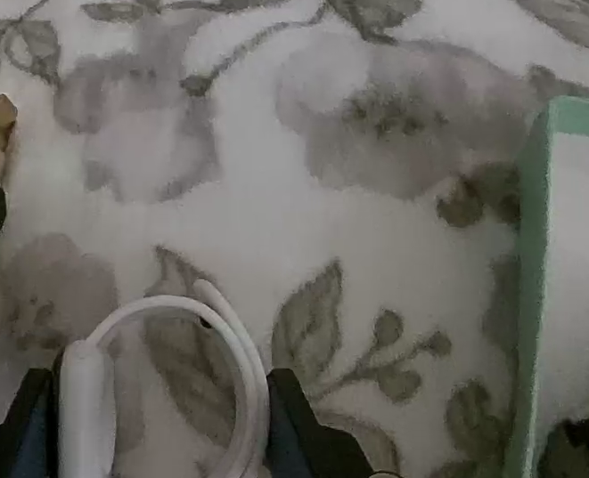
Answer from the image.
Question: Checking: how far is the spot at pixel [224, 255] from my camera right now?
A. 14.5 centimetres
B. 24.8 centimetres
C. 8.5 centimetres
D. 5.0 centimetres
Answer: A

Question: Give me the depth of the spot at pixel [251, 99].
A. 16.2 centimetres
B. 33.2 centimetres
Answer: A

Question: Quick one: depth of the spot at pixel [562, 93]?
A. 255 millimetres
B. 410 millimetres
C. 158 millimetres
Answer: C

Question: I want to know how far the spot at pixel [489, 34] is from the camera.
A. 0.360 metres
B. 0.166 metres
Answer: B

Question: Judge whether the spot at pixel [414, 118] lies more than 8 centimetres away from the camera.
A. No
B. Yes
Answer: B

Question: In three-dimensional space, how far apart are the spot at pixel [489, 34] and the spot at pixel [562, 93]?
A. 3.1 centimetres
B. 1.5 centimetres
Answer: A

